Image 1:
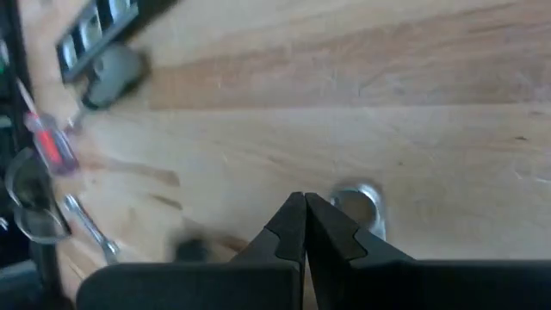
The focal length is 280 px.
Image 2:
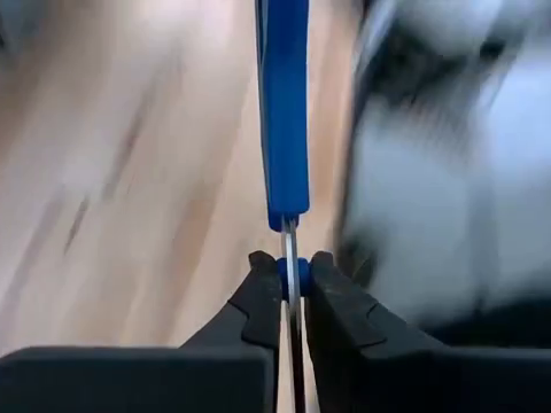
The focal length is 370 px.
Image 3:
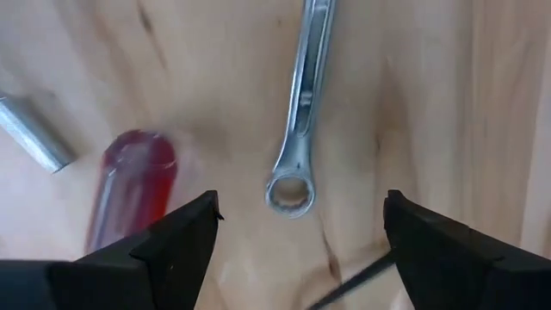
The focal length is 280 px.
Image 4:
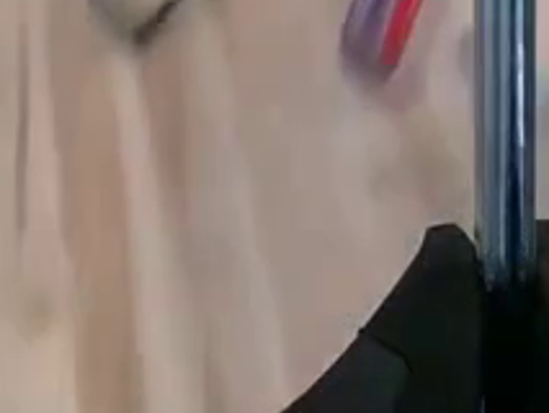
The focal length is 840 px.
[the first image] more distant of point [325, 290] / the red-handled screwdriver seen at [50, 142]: The red-handled screwdriver seen at [50, 142].
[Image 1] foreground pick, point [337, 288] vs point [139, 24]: Point [337, 288].
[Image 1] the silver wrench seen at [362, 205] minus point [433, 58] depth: 2.4cm.
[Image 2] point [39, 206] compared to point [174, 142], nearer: Point [39, 206].
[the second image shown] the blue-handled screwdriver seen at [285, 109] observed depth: 9.2cm.
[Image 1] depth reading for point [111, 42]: 22.0cm.
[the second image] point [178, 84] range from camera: 35.5cm.
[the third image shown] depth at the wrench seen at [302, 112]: 10.5cm.
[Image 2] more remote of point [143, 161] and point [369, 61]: Point [369, 61].
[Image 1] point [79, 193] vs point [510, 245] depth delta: 26.5cm.
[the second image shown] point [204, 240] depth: 32.6cm.
